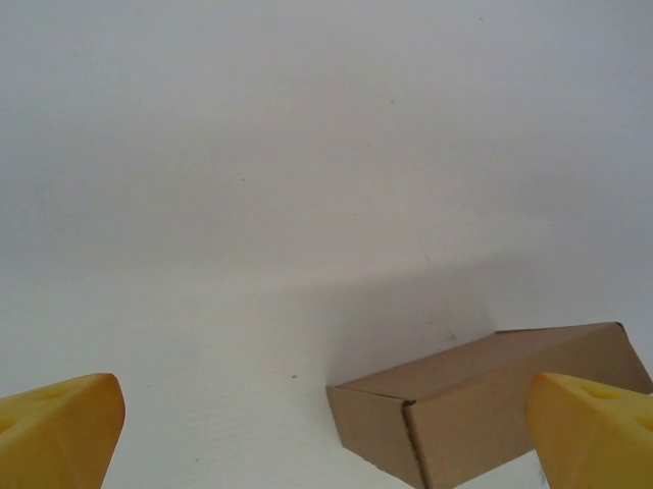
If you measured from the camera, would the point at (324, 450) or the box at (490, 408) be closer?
The box at (490, 408).

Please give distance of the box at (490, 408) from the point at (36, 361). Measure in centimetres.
Roughly 23.8 centimeters.

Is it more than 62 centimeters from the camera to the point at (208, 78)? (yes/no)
No.

